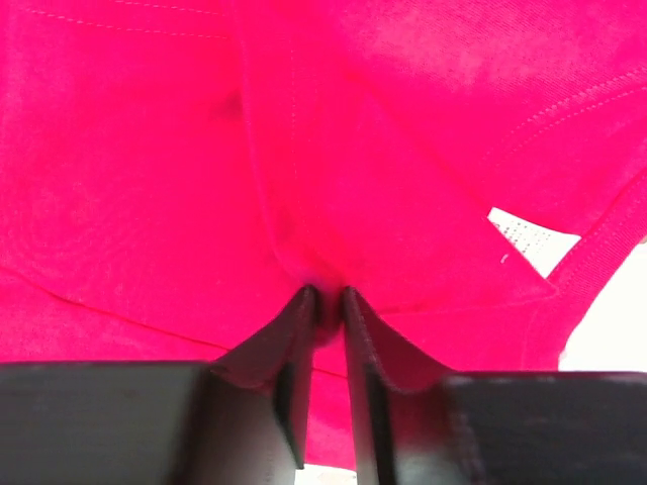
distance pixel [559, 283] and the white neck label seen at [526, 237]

3.1 cm.

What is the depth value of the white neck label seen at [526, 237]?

15.9 cm.

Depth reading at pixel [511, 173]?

14.5 cm.

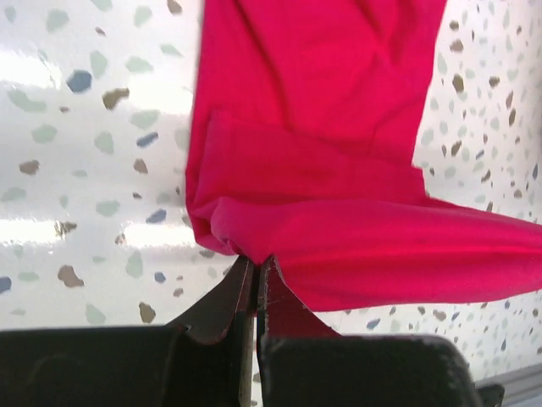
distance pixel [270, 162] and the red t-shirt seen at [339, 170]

6.8 cm.

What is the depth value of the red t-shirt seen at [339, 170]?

30.2 cm.

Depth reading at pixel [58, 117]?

21.1 cm.

